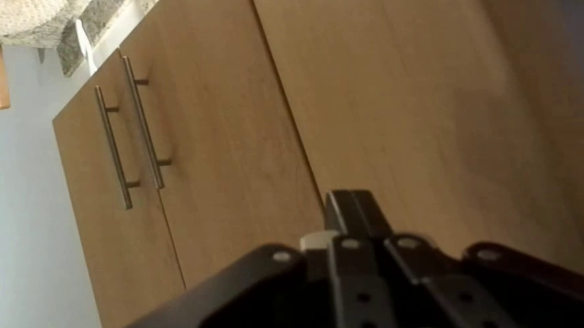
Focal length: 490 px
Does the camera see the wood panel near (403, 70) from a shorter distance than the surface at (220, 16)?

yes

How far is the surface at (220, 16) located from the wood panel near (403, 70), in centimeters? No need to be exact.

That's roughly 26 cm.

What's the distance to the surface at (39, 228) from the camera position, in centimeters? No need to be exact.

It's roughly 170 cm from the lens.

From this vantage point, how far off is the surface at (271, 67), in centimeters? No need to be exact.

Estimated at 55 cm.

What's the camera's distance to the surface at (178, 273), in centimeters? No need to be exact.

70 cm, roughly.

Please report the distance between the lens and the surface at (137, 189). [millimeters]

It's 746 mm away.

